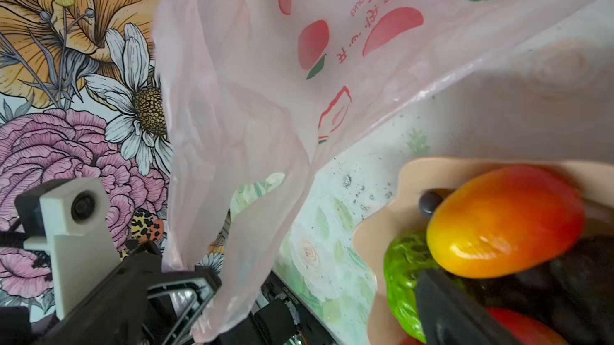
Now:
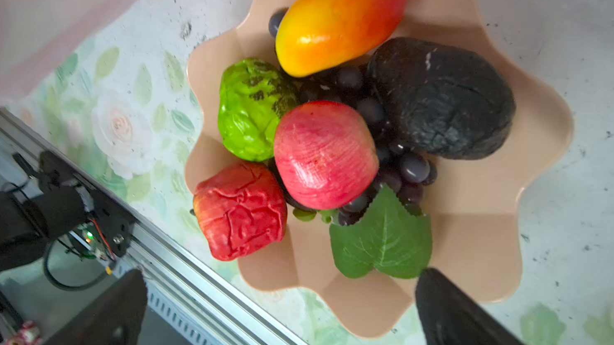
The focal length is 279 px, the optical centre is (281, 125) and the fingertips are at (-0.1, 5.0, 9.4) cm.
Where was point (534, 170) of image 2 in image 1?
out of view
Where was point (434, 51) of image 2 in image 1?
out of view
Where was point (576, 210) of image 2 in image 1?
out of view
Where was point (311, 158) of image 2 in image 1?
out of view
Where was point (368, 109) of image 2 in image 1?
[566, 320]
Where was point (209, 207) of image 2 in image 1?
out of view
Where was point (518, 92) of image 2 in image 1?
out of view
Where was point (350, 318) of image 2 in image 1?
out of view
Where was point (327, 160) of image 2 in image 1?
out of view
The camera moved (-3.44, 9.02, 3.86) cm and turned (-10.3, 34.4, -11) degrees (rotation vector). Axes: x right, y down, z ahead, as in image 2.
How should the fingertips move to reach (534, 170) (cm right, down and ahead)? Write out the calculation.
Match in image 1: out of view, so can't triangulate
Depth by eye ≈ 15.4 cm
Right of the camera ≈ 14.0 cm
Down from the camera ≈ 2.3 cm
Offset = (right, down, depth) − fingertips = (14.0, 2.3, 15.4) − (-0.1, 5.0, 9.4) = (14.1, -2.7, 6.0) cm
Would closing now pinch that exact spot? no
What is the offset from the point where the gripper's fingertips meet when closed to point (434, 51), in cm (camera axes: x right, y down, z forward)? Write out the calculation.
Match in image 1: out of view, so can't triangulate
Depth by eye ≈ 14.4 cm
Right of the camera ≈ 8.0 cm
Down from the camera ≈ -3.6 cm
Offset = (right, down, depth) − fingertips = (8.0, -3.6, 14.4) − (-0.1, 5.0, 9.4) = (8.1, -8.6, 5.0) cm
Would closing now pinch that exact spot? no
